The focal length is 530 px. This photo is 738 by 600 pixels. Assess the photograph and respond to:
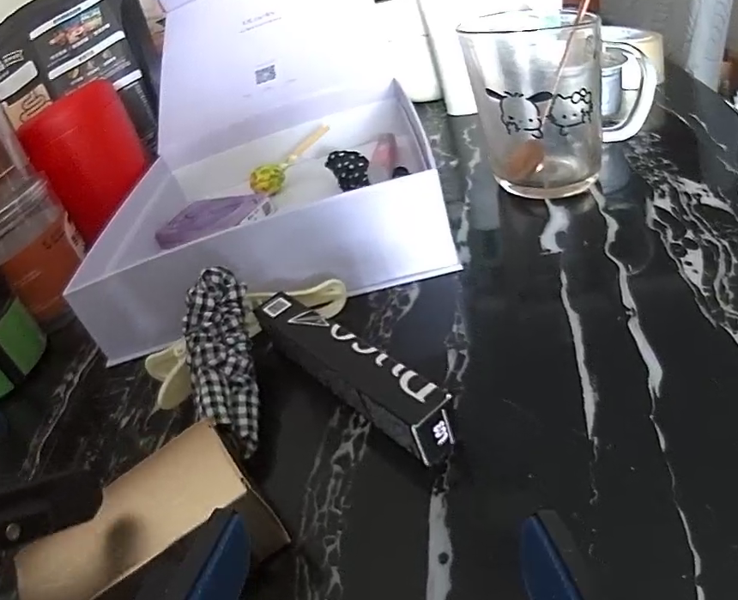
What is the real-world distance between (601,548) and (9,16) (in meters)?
0.639

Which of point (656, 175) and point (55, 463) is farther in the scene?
point (656, 175)

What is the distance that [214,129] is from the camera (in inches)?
17.45

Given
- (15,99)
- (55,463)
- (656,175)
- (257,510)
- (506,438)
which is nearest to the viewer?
(257,510)

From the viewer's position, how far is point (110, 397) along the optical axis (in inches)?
11.08

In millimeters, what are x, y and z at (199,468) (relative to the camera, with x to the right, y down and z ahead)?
(-58, 56, 166)

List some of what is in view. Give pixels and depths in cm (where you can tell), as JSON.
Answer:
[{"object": "glass mug", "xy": [539, 112]}, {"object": "red canister", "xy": [80, 151], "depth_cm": 37.9}, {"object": "long black carton", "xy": [359, 383], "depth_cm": 19.7}, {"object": "open white gift box", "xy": [277, 254], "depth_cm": 26.9}, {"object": "black-and-white gingham scrunchie", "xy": [221, 348], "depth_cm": 23.6}, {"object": "black marble table", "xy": [698, 391], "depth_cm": 17.6}]

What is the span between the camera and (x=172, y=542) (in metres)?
0.145

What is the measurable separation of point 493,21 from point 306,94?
0.603 ft

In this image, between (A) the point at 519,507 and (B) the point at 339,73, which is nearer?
(A) the point at 519,507

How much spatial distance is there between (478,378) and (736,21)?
2.204m

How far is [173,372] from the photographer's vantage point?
24.6 cm

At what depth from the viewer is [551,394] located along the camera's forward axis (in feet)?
0.650

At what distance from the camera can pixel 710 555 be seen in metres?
0.126

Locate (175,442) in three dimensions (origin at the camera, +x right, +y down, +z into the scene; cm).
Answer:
(-7.1, 5.0, 17.9)

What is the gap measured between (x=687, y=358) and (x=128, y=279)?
0.279 m

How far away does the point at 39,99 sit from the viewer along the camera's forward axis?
1.428 ft

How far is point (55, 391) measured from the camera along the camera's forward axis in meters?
0.306
